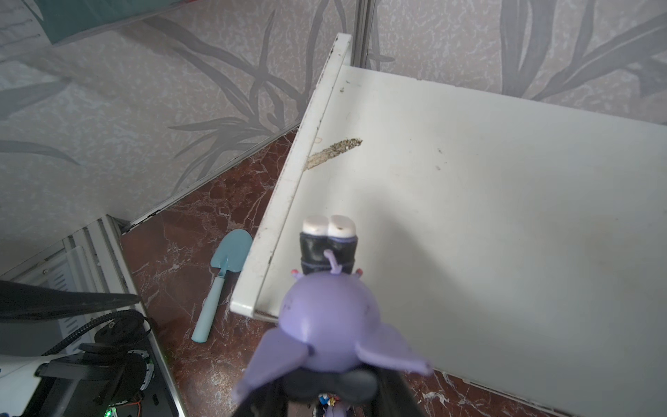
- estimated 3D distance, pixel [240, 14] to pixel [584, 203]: 54cm
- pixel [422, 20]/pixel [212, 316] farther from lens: pixel [422, 20]
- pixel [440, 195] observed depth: 16cm
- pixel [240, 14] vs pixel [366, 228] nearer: pixel [366, 228]
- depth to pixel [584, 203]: 16cm
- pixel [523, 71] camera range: 42cm
